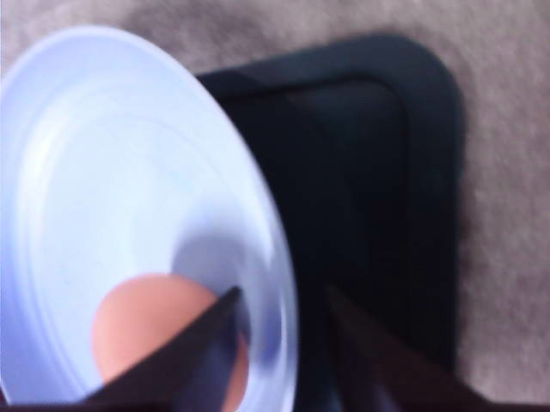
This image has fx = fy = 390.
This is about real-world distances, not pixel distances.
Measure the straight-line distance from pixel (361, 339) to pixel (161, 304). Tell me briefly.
5.8 cm or so.
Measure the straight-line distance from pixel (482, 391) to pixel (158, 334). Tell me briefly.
8.9 cm or so.
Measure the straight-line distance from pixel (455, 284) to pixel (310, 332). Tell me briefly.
5.0 cm or so.
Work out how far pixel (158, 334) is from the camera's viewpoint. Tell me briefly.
Roughly 10.6 cm.
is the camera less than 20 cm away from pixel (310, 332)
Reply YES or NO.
YES
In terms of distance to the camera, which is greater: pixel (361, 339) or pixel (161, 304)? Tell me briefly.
Probably pixel (161, 304).
